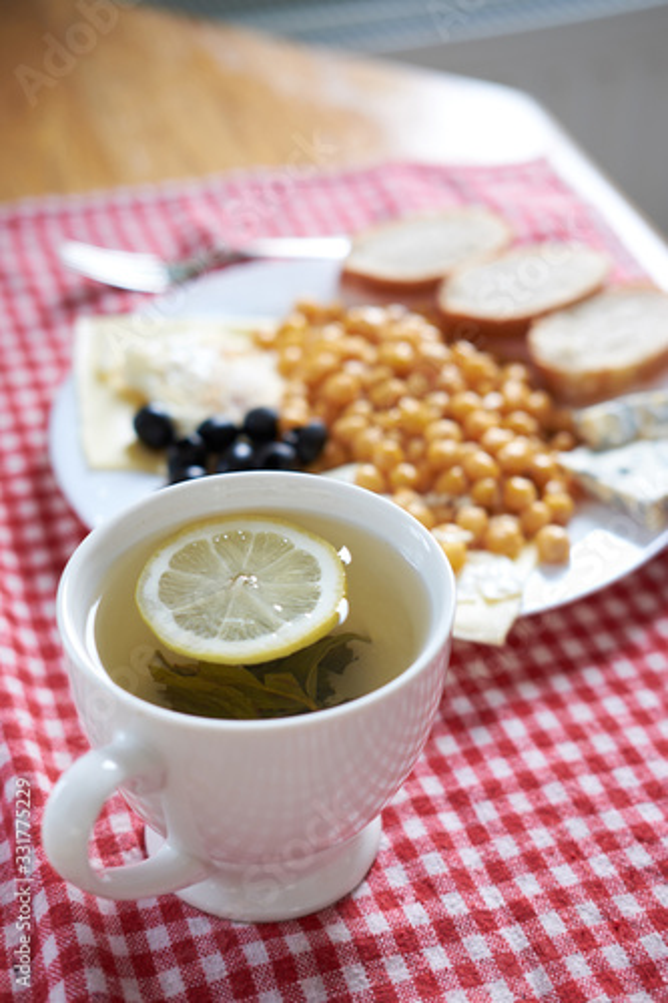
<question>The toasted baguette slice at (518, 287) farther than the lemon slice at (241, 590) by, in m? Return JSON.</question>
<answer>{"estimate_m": 0.281}</answer>
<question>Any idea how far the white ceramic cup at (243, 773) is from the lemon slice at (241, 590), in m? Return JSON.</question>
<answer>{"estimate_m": 0.050}</answer>
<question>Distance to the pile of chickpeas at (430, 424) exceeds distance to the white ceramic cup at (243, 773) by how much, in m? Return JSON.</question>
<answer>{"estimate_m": 0.207}</answer>
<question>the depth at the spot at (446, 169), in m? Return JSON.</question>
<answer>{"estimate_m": 0.812}</answer>
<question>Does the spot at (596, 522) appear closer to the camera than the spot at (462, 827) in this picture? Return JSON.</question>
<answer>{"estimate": false}</answer>
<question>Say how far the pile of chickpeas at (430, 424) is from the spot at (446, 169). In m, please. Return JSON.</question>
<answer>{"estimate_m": 0.268}</answer>
